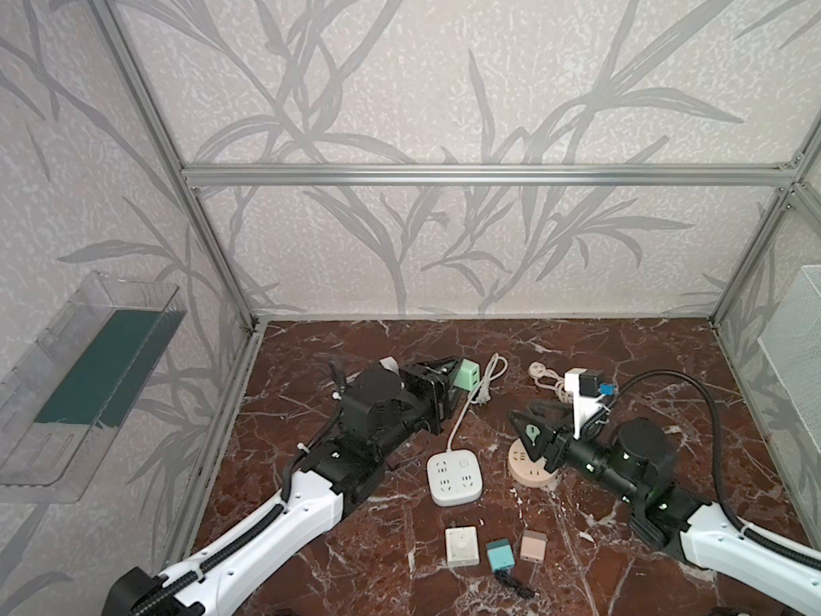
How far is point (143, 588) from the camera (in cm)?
41.7
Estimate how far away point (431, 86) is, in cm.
86.6
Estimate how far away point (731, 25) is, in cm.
79.7
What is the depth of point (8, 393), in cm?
62.0
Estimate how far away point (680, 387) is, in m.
1.11
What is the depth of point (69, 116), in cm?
71.9
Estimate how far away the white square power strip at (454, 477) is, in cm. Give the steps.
Edges: (428, 482), (480, 472)
Physical size ≈ 10.1 cm
Apparent size = sqrt((480 - 428)^2 + (482 - 472)^2) = 53 px
Focal length ≈ 490 px
Depth = focal length * physical size / apparent size = 490 * 10.1 / 53 = 93.4 cm
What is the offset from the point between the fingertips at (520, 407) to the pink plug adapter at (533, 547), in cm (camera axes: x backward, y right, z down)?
-10.9, 3.6, 25.4
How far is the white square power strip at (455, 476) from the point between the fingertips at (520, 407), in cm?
25.5
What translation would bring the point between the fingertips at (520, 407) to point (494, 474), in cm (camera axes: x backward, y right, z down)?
-21.6, -2.5, 15.0
